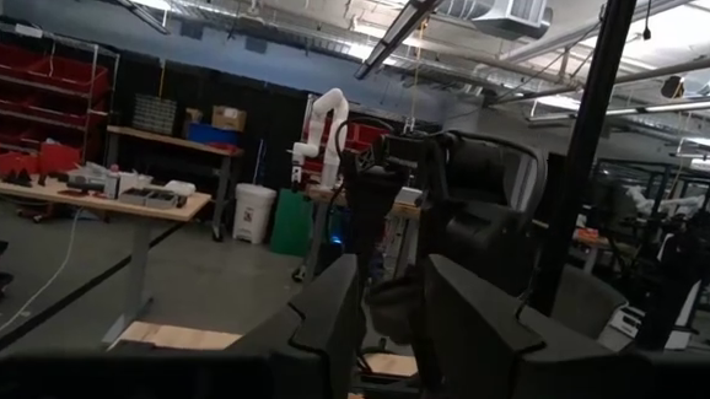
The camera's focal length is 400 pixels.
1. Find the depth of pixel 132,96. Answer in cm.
425.2 cm.
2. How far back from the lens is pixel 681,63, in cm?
369.3 cm.
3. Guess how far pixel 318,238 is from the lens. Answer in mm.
2604 mm.
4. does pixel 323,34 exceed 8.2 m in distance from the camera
No.
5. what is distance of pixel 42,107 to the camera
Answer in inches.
153.2 in.
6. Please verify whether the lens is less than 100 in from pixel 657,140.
No.
